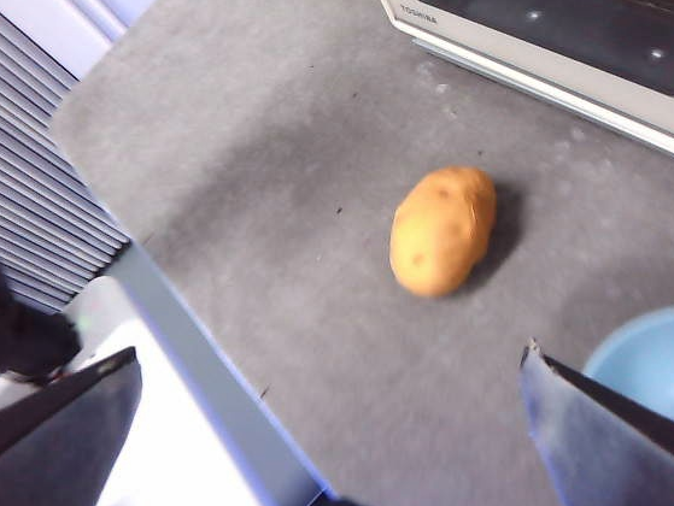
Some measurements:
Work out how far the spot at pixel (211, 290) is from the camera's viewpoint.
Answer:
About 19.1 inches
Work out how far the potato at (444, 229) is from the camera's viewpoint.
Answer:
About 13.8 inches
Work out how far the bowl at (662, 360) is from the camera's viewpoint.
Answer:
About 11.5 inches
Work out how far the oven at (566, 17) is from the camera's viewpoint.
Answer:
About 12.7 inches
Work out how far the spot at pixel (491, 30) is from the camera's viewpoint.
Answer:
About 15.4 inches
Work out how far the spot at pixel (194, 278) is from the camera's viewpoint.
Answer:
About 19.7 inches
Out of the spot at pixel (281, 90) and the spot at pixel (46, 162), which is closer in?
Answer:
The spot at pixel (281, 90)
